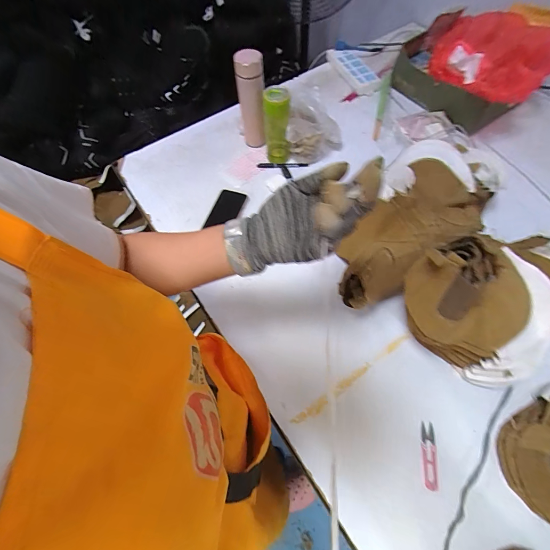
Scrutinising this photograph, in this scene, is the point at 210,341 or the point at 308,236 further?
the point at 210,341

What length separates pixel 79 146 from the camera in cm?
148.3

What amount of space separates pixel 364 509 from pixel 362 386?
0.664 ft

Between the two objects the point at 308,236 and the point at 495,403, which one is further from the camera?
the point at 495,403

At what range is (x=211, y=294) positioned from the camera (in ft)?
2.244

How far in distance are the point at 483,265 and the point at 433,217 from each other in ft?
0.706

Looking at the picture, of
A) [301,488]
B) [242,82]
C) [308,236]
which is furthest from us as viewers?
[301,488]

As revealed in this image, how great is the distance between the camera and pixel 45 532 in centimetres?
15.3

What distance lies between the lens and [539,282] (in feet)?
1.709

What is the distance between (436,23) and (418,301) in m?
0.974

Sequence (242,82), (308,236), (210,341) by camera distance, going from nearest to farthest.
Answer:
(308,236) → (210,341) → (242,82)

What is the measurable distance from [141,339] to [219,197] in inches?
24.99

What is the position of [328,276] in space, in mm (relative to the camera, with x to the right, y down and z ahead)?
(125, 3, 723)

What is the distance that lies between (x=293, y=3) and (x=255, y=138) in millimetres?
829

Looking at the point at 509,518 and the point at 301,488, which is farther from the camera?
the point at 301,488

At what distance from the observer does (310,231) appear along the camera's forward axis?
0.329 meters

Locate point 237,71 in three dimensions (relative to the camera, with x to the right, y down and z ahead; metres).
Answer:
(-0.088, -0.486, 0.733)

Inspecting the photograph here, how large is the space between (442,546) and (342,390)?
267 millimetres

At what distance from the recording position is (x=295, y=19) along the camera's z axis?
1.321 m

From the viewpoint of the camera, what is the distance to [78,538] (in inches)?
6.44

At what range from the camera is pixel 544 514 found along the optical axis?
0.470 meters

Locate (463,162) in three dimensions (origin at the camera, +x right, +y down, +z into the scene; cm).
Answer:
(43.7, -26.0, 71.0)

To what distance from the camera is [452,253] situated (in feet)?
1.387
